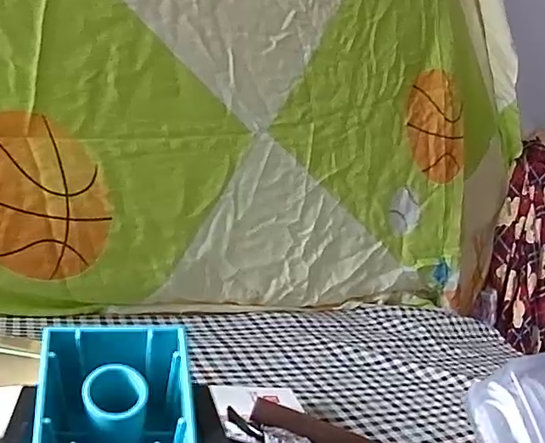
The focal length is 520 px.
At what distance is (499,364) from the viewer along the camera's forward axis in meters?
0.58

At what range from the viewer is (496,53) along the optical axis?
0.79 meters

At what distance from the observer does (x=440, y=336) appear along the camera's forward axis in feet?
2.05

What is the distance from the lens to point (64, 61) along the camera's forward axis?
17.18 inches

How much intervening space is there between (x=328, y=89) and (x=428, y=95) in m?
0.19

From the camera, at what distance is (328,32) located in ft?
1.98

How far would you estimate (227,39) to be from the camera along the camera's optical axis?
530mm

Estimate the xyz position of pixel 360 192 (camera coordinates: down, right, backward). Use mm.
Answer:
(-37, 114, -662)

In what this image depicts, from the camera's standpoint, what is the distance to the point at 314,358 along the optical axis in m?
0.51

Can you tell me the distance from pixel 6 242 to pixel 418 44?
59.6 cm

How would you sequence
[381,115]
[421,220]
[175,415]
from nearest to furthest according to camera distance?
1. [175,415]
2. [381,115]
3. [421,220]

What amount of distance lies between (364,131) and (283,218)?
16.3 centimetres

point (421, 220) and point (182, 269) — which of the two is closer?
point (182, 269)

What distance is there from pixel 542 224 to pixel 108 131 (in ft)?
2.50

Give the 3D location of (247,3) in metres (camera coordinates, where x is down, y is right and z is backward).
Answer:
(-0.237, -0.015, -0.539)

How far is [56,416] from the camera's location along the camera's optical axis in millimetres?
97

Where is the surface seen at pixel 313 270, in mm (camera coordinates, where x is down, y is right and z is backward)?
(59, 52, -639)

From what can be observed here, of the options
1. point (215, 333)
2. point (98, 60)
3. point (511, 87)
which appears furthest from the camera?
point (511, 87)

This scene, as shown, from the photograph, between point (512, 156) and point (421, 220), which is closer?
point (421, 220)

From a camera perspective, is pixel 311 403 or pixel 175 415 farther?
pixel 311 403

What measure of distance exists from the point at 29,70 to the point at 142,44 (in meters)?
0.11

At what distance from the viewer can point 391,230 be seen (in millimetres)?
704

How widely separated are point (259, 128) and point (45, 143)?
23.1cm
